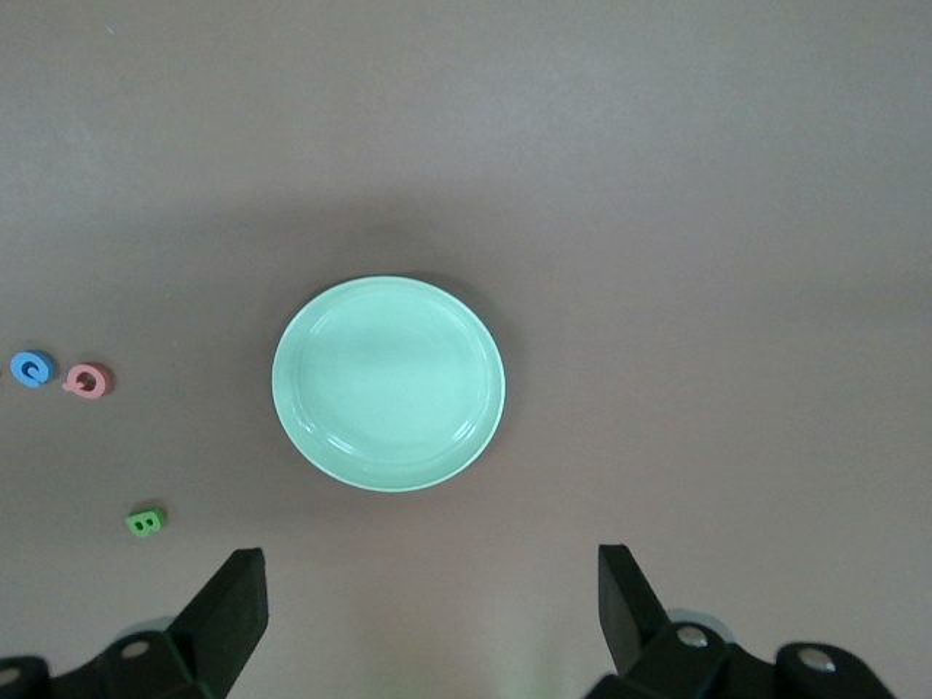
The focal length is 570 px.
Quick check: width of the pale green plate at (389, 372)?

It measures about 19.7cm.

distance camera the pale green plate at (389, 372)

It's about 49.9cm away.

